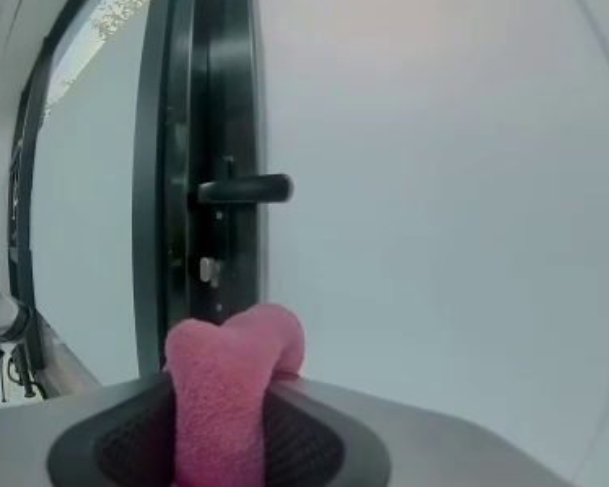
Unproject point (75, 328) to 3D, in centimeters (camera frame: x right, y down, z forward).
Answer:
(-81.9, 33.1, 61.6)

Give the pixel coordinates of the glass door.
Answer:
(464, 162)

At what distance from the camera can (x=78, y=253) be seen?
0.578 meters

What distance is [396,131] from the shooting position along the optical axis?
24.1 centimetres

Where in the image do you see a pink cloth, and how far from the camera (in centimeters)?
[225,391], 7.9 centimeters

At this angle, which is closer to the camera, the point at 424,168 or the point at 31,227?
the point at 424,168

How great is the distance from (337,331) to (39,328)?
6.274 ft

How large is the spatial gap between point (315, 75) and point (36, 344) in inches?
82.36

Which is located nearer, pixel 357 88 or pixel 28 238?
pixel 357 88

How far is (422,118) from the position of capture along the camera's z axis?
0.768 feet

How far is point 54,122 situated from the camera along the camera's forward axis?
2.373ft

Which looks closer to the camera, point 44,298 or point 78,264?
point 78,264

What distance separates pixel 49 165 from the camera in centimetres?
73.2

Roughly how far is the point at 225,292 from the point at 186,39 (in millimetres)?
361

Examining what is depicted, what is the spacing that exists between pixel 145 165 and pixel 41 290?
4.524 ft

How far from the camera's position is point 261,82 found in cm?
27.7

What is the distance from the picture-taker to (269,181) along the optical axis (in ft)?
0.672

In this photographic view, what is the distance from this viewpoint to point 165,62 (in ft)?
0.880

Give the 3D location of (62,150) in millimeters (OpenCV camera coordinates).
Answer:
(-962, -411, 651)
